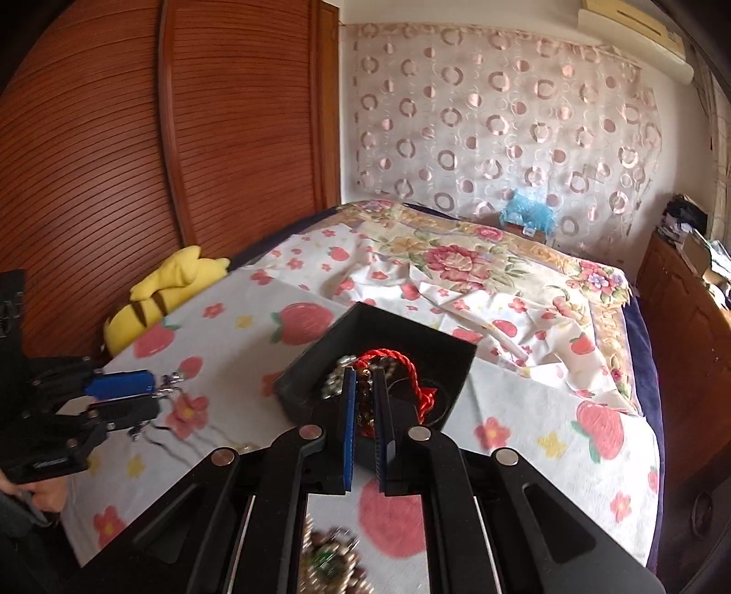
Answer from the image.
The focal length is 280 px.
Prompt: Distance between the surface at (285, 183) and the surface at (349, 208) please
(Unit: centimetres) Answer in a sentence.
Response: Going straight from the surface at (285, 183) to the surface at (349, 208) covers 34.6 centimetres.

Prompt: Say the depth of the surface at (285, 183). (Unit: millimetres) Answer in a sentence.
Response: The z-distance from the camera to the surface at (285, 183) is 1090 millimetres.

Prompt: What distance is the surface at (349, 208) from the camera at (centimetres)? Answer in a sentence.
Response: The surface at (349, 208) is at a depth of 130.4 centimetres.

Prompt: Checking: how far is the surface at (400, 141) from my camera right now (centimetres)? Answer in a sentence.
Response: The surface at (400, 141) has a depth from the camera of 180.7 centimetres.

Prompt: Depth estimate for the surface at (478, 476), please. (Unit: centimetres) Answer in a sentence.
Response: From the viewpoint of this photo, the surface at (478, 476) is 6.5 centimetres away.

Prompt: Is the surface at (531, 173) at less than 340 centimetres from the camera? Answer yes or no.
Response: yes

